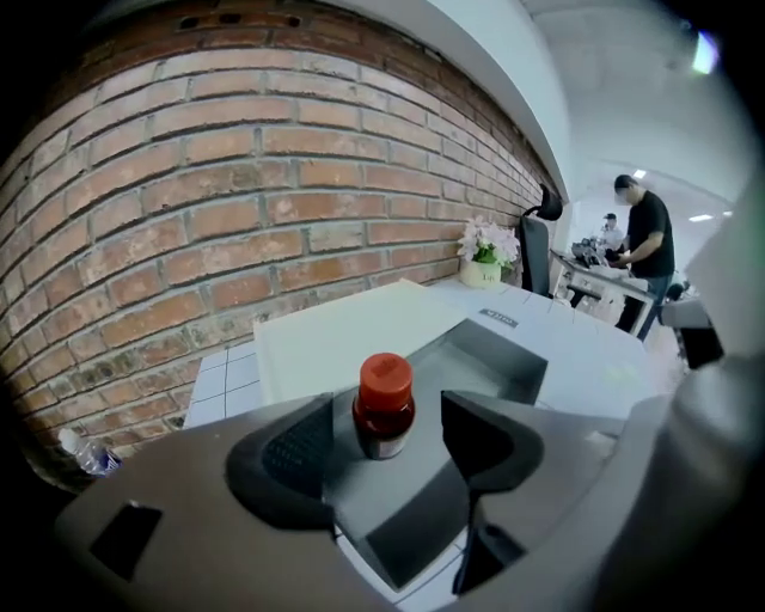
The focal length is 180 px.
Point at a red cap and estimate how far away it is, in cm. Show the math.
Location: (386, 373)
Endpoints: (385, 353), (385, 410)
Apparent span = 410 - 353 = 57 px
Actual span ~ 3.2 cm
Distance = focal length * actual span / apparent span = 180 * 3.2 / 57 = 10.1 cm
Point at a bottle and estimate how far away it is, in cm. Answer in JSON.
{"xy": [384, 404], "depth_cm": 9.0}
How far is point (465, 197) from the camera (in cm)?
49.4
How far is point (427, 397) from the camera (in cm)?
19.3
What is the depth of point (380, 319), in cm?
21.3
